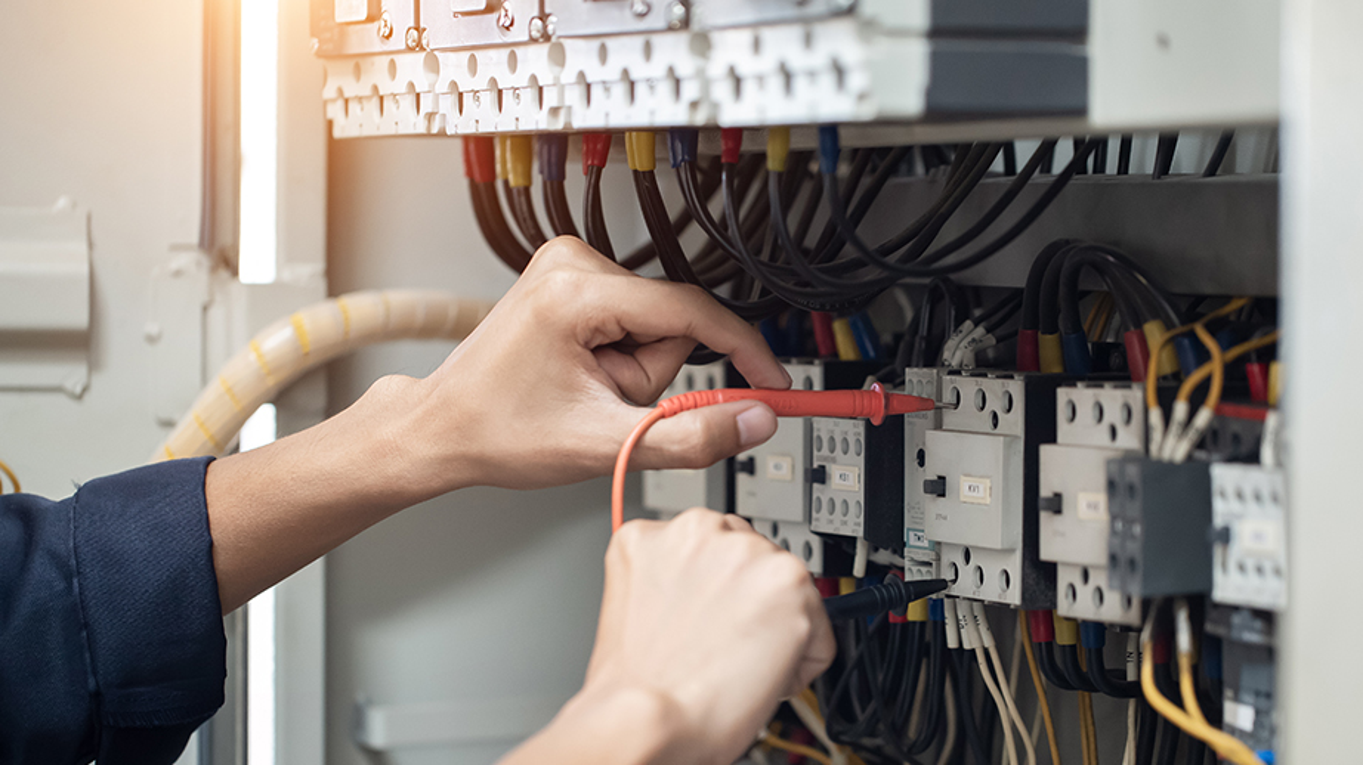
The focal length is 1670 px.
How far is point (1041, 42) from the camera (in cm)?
65.6
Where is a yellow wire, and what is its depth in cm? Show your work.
Pixel: (1171, 335)
Edges: (1146, 405), (1238, 297)
Span in pixels = √((1238 − 1146)² + (405 − 297)²) = 142 px
Real span ≈ 6.4 cm
Depth = focal length × real span ÷ span in pixels = 1670 × 6.4 ÷ 142 = 75.3 cm
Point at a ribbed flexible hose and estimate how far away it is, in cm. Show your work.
Pixel: (308, 355)
Edges: (151, 458), (488, 302)
Span in pixels = √((488 − 151)² + (458 − 302)²) = 371 px
Real span ≈ 23.7 cm
Depth = focal length × real span ÷ span in pixels = 1670 × 23.7 ÷ 371 = 106.7 cm
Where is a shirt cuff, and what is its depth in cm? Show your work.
Pixel: (150, 594)
Edges: (141, 470), (161, 724)
Span in pixels = √((161 − 141)² + (724 − 470)²) = 255 px
Real span ≈ 13.0 cm
Depth = focal length × real span ÷ span in pixels = 1670 × 13.0 ÷ 255 = 85.1 cm
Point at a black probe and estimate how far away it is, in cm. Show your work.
Pixel: (881, 598)
Edges: (827, 610), (949, 582)
Span in pixels = √((949 − 827)² + (610 − 582)²) = 125 px
Real span ≈ 6.6 cm
Depth = focal length × real span ÷ span in pixels = 1670 × 6.6 ÷ 125 = 88.2 cm
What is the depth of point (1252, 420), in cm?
70.3
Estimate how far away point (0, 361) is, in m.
1.079
